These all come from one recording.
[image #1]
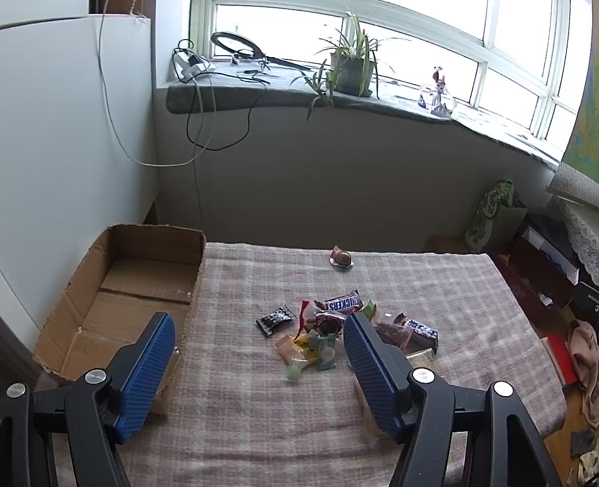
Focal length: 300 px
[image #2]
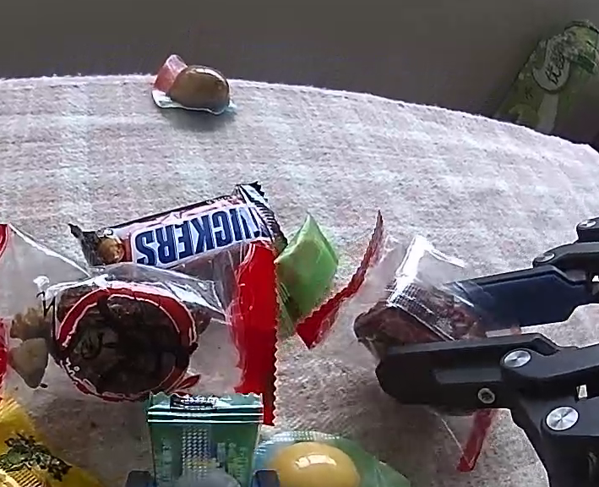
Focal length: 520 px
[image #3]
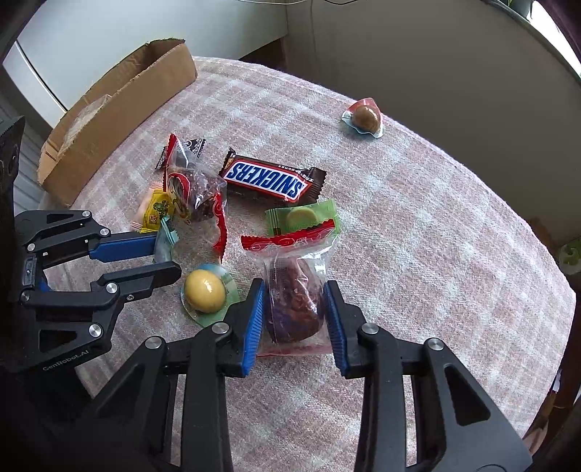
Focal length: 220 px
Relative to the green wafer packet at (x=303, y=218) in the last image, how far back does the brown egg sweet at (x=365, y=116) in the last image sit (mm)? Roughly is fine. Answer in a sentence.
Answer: I'd say 26 mm.
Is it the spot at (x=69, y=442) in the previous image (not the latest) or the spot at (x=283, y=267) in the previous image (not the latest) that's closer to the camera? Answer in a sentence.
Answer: It's the spot at (x=69, y=442) in the previous image (not the latest).
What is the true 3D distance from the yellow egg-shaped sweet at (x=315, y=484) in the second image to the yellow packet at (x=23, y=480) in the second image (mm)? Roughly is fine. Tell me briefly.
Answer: roughly 74 mm
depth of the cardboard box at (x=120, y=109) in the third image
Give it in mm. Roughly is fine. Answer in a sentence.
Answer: Its depth is about 171 mm.
